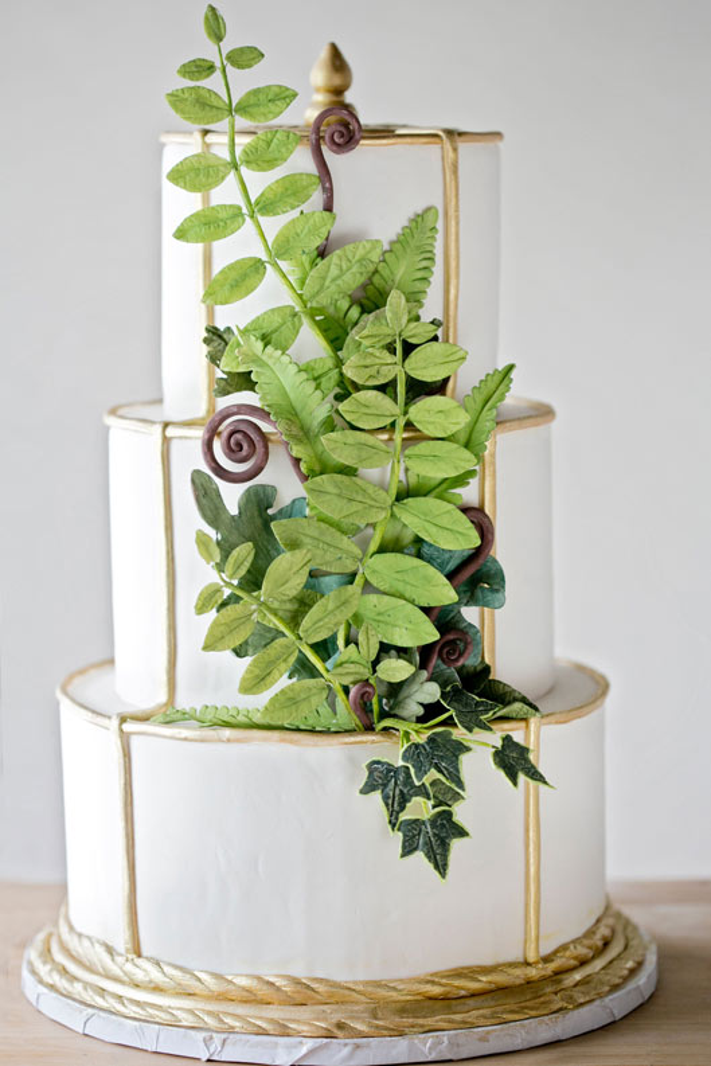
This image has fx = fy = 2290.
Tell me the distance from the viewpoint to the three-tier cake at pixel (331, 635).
41.2 inches
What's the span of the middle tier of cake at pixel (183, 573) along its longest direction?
8.1 inches
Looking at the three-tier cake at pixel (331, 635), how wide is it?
8.8 inches
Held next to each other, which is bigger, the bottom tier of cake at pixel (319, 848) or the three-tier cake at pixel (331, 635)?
The three-tier cake
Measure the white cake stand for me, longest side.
10.9 inches
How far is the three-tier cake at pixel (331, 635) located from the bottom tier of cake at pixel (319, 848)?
3.8 inches
